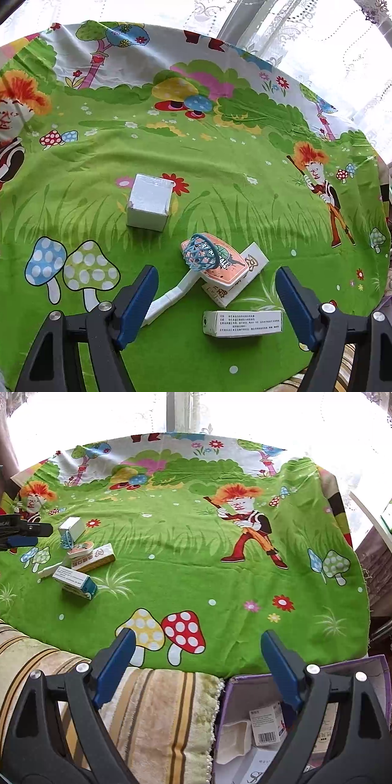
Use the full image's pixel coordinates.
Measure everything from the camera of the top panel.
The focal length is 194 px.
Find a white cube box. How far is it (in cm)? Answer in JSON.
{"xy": [149, 203], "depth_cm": 16.9}
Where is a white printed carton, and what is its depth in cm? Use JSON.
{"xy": [243, 324], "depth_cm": 15.2}
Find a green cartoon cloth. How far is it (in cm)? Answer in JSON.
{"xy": [219, 156], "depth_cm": 29.2}
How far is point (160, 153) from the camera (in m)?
0.25
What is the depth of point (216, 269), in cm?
17.2
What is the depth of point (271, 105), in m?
0.39
